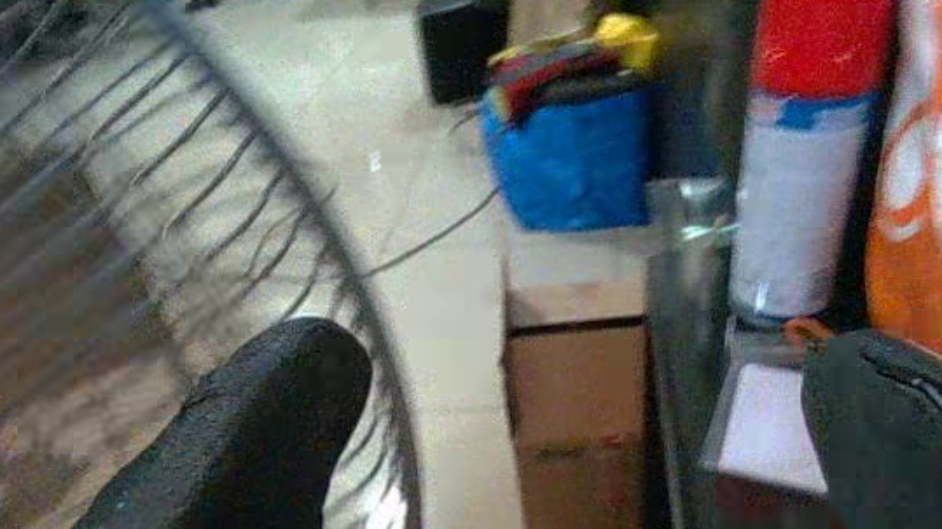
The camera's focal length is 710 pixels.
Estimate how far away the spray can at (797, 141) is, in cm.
34.9
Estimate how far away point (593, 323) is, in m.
0.935
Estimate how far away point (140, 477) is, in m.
0.064
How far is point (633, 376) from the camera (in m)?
0.871
